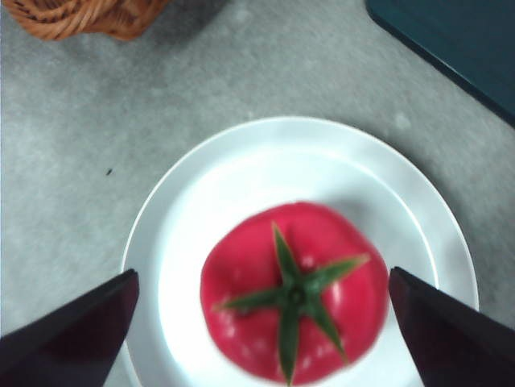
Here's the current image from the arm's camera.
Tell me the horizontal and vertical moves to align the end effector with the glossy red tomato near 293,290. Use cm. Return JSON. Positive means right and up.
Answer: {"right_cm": 1.0, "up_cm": -1.3}
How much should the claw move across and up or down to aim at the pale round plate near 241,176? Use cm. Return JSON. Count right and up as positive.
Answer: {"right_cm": -1.4, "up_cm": 0.2}
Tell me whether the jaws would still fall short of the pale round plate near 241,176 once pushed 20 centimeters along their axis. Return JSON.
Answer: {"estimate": false}
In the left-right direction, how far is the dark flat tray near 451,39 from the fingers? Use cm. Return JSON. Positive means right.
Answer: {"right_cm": 10.2}
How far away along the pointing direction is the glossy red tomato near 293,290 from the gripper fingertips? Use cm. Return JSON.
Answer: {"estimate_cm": 1.1}
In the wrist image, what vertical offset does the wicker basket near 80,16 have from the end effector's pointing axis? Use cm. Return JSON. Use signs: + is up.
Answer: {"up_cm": 9.0}
